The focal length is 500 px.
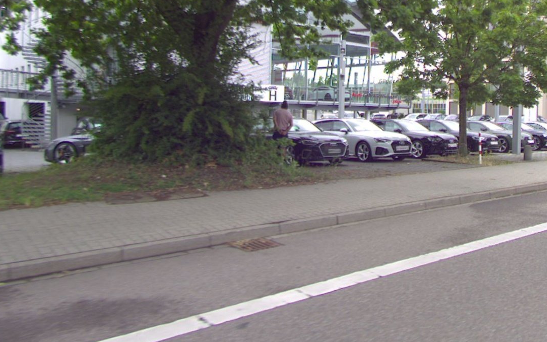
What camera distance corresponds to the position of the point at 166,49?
36.1ft

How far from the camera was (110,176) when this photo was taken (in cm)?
912

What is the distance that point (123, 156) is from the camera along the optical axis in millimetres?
10565

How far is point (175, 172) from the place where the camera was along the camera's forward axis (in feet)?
31.3

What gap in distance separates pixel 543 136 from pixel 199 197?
63.2ft

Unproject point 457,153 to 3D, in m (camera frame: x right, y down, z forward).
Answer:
(6.08, -0.51, 16.07)

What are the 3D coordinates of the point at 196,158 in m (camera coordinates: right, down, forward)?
(-1.46, -0.25, 9.99)

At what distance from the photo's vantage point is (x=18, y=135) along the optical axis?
93.9ft

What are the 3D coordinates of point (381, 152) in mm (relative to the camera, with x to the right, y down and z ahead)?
(3305, -523, 15233)

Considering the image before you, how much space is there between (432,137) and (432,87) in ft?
5.63

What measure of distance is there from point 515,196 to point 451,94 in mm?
8042

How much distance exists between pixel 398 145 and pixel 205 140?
23.7 feet

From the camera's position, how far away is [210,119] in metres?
9.83

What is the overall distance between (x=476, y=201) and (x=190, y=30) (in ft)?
21.3

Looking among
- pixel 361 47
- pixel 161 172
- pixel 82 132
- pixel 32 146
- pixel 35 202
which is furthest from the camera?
pixel 361 47

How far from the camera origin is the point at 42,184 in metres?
8.64

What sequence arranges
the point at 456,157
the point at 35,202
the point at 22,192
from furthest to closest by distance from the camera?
the point at 456,157, the point at 22,192, the point at 35,202

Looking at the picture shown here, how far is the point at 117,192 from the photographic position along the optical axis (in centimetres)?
847

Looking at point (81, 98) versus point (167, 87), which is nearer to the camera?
point (167, 87)

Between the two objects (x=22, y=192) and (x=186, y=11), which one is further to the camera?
(x=186, y=11)

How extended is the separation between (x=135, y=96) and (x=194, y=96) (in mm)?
1100

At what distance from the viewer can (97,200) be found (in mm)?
7742

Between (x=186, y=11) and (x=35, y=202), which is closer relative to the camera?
(x=35, y=202)
